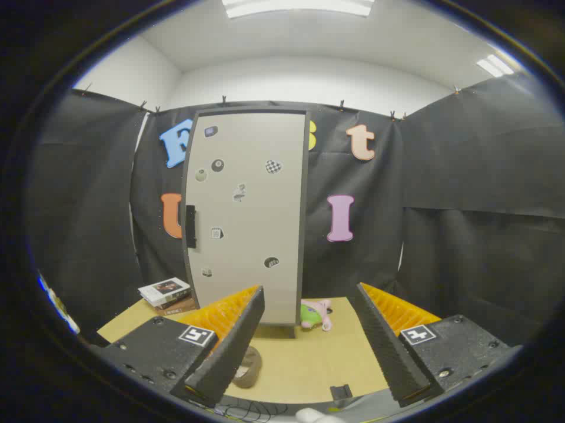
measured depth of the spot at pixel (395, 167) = 962 millimetres.
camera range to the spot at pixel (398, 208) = 968 millimetres.
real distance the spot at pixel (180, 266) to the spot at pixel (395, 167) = 1567 millimetres.
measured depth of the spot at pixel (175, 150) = 1119 millimetres.
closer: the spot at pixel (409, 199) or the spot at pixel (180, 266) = The spot at pixel (409, 199).
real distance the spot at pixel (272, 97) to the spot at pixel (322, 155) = 611 millimetres.
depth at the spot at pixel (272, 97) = 1058 millimetres.
